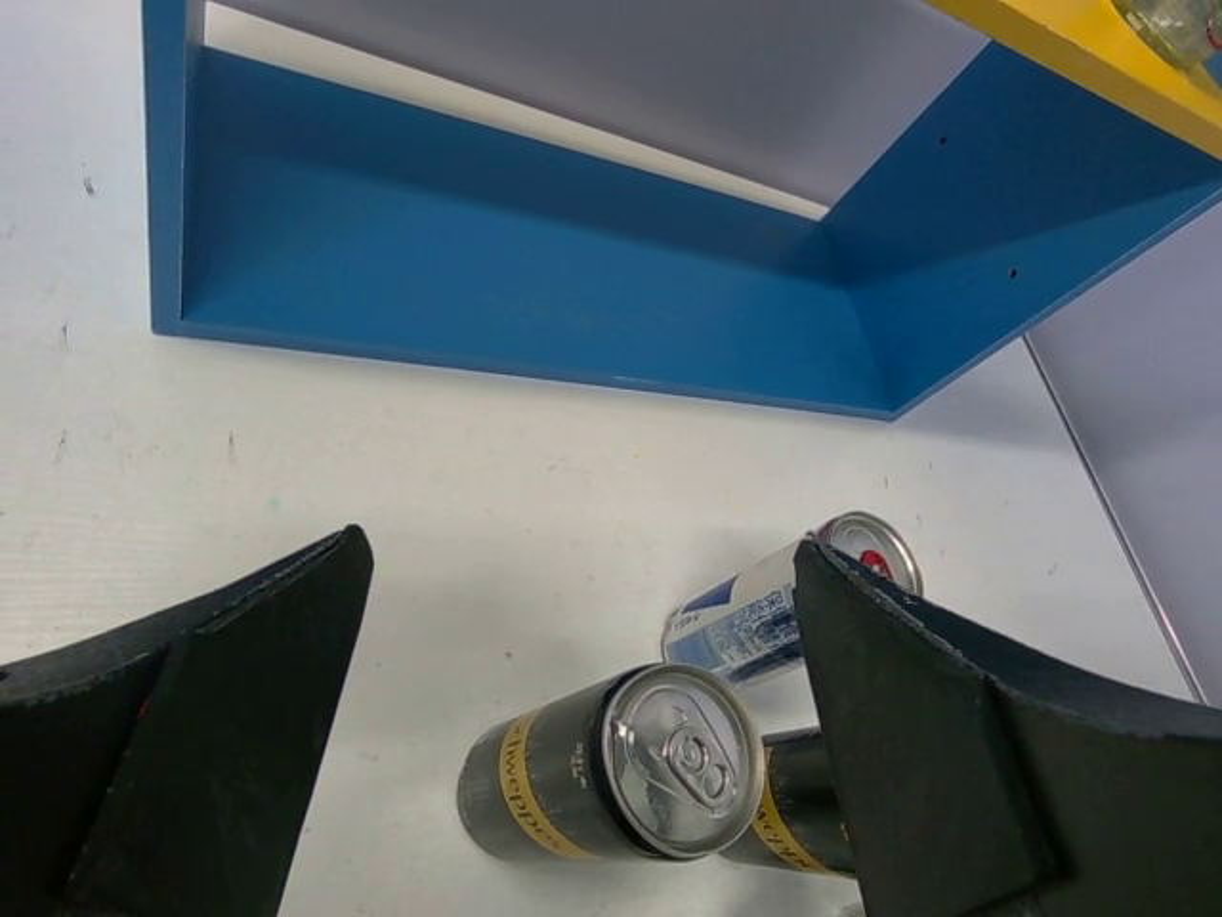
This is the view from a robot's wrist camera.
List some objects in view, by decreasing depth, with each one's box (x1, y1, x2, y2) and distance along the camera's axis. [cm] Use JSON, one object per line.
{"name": "blue shelf", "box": [145, 0, 1222, 416], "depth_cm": 40.6}
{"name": "white and blue can", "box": [663, 510, 922, 686], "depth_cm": 34.8}
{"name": "black beverage can", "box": [722, 730, 853, 877], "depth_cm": 28.5}
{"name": "black beverage can", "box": [456, 663, 764, 860], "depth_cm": 21.5}

